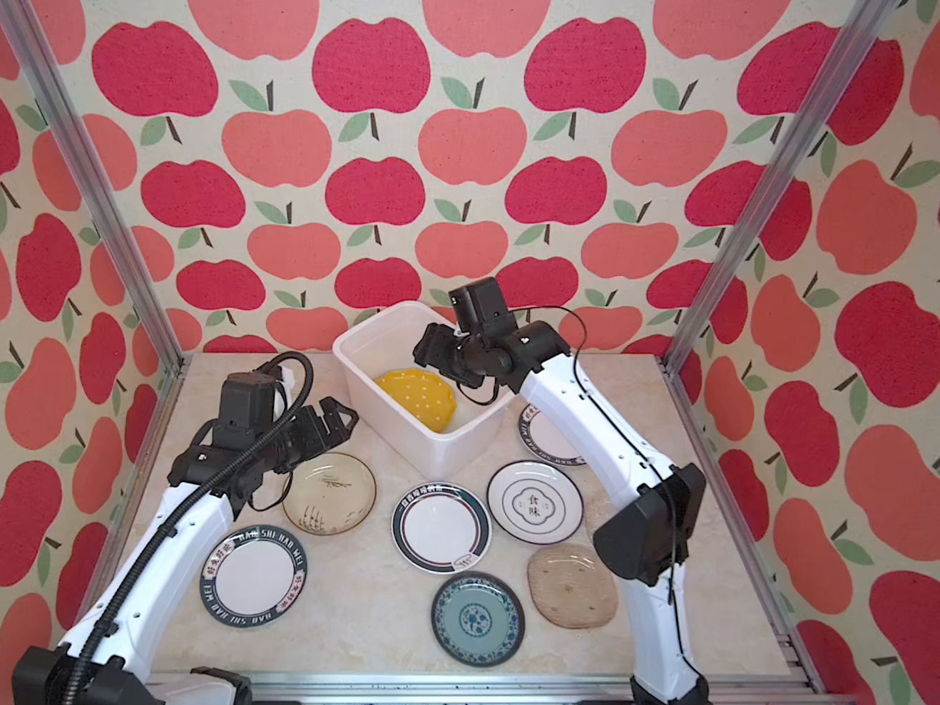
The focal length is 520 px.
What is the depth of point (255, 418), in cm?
61.0
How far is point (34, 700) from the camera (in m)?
0.40
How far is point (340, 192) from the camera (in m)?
0.97
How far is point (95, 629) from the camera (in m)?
0.42
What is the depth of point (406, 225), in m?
1.02
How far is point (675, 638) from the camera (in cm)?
61.4
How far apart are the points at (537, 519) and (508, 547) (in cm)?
8.3
